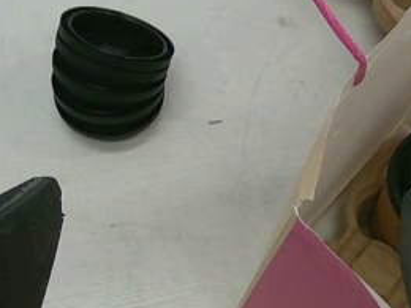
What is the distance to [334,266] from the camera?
228 mm

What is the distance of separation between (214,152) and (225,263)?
0.09 metres

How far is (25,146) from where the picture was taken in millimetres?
516

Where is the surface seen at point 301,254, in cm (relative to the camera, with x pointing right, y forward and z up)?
(3.8, 24.5, -4.0)

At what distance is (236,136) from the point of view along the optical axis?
1.752ft

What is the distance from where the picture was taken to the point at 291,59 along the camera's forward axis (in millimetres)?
571

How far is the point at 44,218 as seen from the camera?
0.14 metres

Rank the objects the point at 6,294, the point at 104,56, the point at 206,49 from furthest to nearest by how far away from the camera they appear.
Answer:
the point at 206,49, the point at 104,56, the point at 6,294

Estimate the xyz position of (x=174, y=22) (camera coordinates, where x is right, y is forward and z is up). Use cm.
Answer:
(-2.8, 57.7, 12.2)

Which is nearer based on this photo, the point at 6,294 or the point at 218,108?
the point at 6,294

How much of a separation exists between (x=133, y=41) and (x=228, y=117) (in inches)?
4.09

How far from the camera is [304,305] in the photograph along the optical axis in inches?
11.24

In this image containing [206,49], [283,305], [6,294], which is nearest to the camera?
[6,294]

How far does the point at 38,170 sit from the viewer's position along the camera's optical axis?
508mm

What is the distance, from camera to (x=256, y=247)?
496mm

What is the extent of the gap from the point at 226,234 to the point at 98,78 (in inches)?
6.19

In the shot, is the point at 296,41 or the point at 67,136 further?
the point at 296,41

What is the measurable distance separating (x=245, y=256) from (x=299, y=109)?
0.467 ft

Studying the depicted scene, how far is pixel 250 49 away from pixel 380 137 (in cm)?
17.9

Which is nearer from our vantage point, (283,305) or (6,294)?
(6,294)

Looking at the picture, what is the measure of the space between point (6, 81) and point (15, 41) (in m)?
0.04

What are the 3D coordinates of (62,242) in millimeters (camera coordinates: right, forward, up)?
(-108, 486, -67)

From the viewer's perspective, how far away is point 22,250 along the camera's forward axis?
13.0 cm
